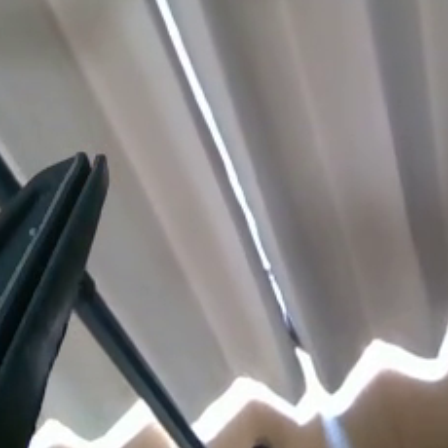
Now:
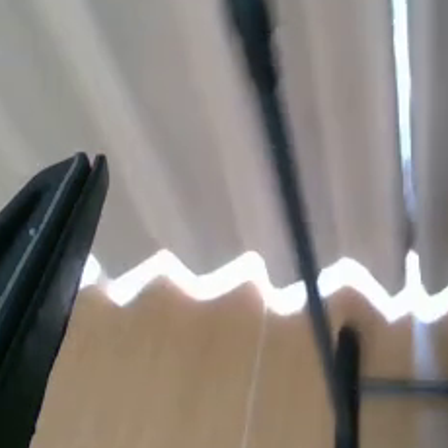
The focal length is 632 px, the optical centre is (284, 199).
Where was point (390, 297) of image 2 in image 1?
[293, 404]
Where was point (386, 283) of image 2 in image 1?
[285, 392]
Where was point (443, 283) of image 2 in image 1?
[341, 376]
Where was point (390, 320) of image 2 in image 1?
[301, 424]
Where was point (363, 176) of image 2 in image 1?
[232, 298]
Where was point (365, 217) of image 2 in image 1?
[246, 333]
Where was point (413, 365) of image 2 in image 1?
out of view
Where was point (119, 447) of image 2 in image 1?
out of view
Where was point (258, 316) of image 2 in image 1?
out of view
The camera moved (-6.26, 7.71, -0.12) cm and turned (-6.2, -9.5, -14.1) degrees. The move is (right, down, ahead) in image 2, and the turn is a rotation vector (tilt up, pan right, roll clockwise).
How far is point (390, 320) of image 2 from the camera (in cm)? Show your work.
In image 1: (301, 424)
Lens distortion: small
Corrected for the turn = (301, 424) rotated by (6.2, 9.5, 14.1) degrees = (358, 362)
Shift in y = 362 − 320 = 42 px
Pixels from centre = 362 − 199 = 163 px
Depth = (focal length × move down − pixels from centre × move ahead) ÷ shift = (632 × 7.71 − 163 × (-0.12)) ÷ 42 = (4872.72 − (-19.56)) ÷ 42 = 4892.28 ÷ 42 = 116.5 cm
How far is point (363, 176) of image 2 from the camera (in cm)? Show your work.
In image 1: (232, 298)
Lens distortion: small
Corrected for the turn = (232, 298) rotated by (6.2, 9.5, 14.1) degrees = (322, 227)
Shift in y = 227 − 176 = 51 px
Pixels from centre = 227 − 199 = 28 px
Depth = (focal length × move down − pixels from centre × move ahead) ÷ shift = (632 × 7.71 − 28 × (-0.12)) ÷ 51 = (4872.72 − (-3.36)) ÷ 51 = 4876.08 ÷ 51 = 95.6 cm
